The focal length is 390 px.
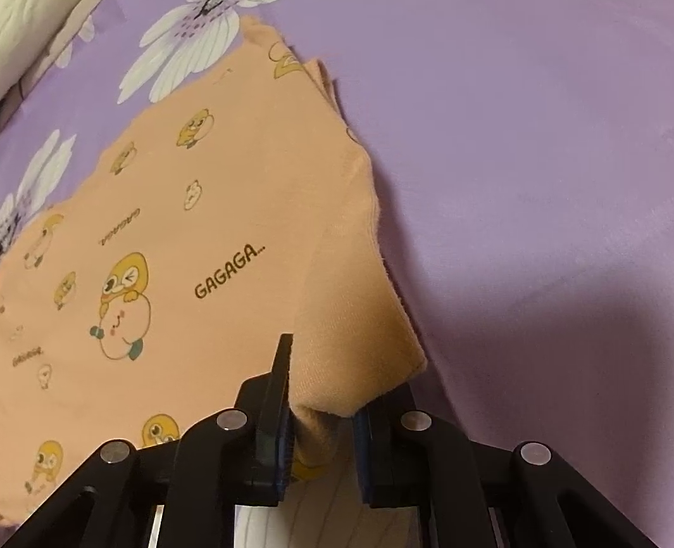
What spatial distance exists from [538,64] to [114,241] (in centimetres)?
21.6

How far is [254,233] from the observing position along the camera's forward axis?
5.47 inches

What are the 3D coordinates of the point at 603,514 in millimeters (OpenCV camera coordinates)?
(48, 45, 48)

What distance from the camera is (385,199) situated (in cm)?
13.8

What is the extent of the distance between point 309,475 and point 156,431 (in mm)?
62

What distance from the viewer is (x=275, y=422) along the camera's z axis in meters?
0.08

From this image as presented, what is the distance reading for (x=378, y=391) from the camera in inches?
3.37

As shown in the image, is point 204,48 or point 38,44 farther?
point 38,44

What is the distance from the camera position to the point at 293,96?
15.1 centimetres

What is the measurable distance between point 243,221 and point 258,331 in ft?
0.14

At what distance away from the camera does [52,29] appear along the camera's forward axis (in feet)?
1.46

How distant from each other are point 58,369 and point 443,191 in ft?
0.66

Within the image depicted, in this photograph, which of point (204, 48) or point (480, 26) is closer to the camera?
point (480, 26)

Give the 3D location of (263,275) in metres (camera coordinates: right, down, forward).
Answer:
(-0.025, 0.001, 0.133)

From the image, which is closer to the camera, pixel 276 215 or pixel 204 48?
pixel 276 215

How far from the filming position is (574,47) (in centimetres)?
12.7

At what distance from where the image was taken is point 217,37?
25.9cm
